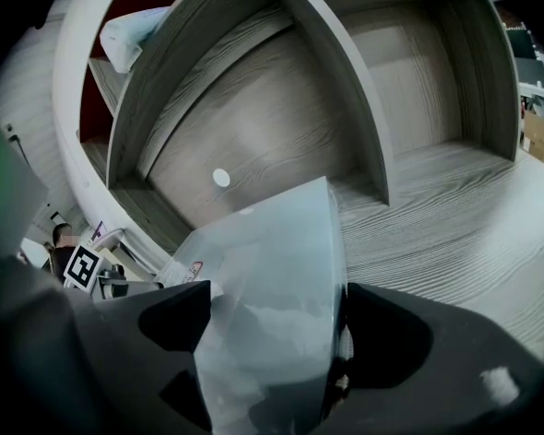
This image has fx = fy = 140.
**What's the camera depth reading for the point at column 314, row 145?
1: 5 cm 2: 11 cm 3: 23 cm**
3

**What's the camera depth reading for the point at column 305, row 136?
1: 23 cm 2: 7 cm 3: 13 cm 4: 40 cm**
1

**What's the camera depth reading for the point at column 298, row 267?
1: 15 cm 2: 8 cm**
2

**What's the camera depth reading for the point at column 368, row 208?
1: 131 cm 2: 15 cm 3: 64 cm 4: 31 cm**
2

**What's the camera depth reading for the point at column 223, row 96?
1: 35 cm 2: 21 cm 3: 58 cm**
2

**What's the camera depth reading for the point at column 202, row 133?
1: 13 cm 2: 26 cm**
2

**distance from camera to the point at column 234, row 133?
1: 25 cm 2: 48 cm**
1

